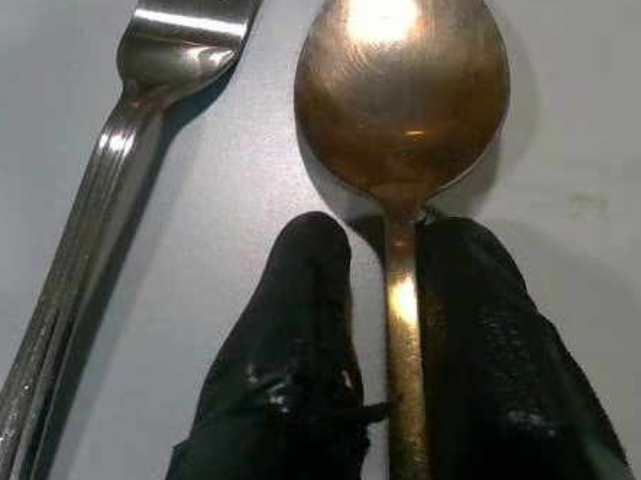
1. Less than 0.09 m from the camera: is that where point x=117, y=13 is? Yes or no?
no
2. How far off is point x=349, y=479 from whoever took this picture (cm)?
approximately 7.8 cm
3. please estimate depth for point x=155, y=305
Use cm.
approximately 10.6 cm
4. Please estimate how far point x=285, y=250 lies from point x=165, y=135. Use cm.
approximately 4.4 cm
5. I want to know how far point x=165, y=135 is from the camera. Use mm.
approximately 119 mm
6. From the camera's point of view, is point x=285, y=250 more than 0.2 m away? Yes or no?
no
